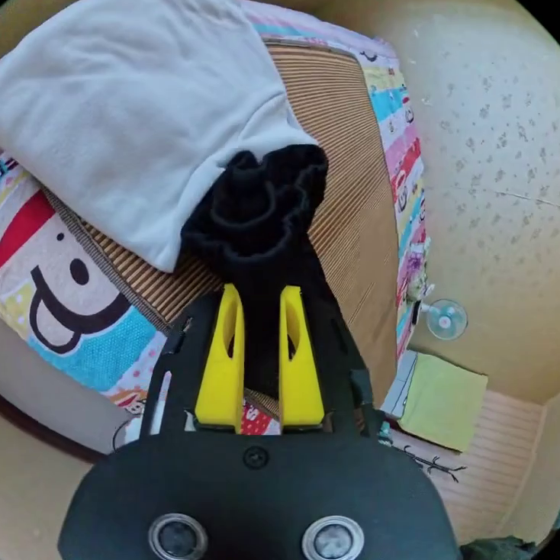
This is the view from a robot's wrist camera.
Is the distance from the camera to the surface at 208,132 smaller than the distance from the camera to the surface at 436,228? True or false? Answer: True
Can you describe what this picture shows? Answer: A black gripper with yellow fingers is over a piece of black and white fabric lying on a brown ribbed mat on a bed with colorful cartoon-print bedding.
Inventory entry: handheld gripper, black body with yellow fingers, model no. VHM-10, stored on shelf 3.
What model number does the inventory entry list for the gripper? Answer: The gripper's model number is listed as VHM-10.
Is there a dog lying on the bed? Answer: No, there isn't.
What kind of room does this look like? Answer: A bedroom.
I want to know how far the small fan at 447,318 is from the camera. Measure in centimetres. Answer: 145.8
